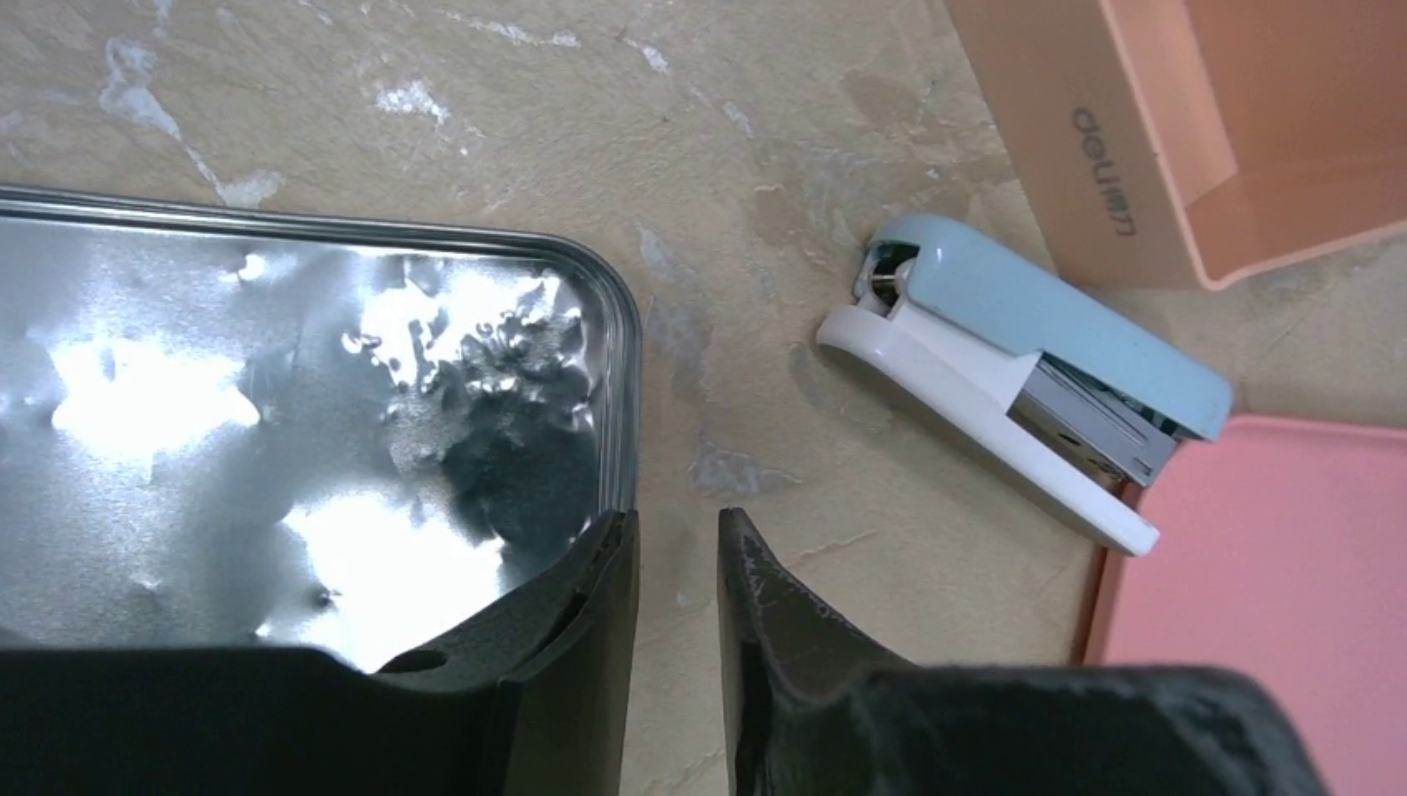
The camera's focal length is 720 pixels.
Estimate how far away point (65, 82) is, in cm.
13.1
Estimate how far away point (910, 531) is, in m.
0.193
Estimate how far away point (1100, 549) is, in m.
0.210
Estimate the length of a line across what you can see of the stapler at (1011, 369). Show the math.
Real span ≈ 9.3 cm
Edges: (858, 278), (1165, 462)
Span in pixels = √((1165 − 858)² + (462 − 278)²) = 358 px
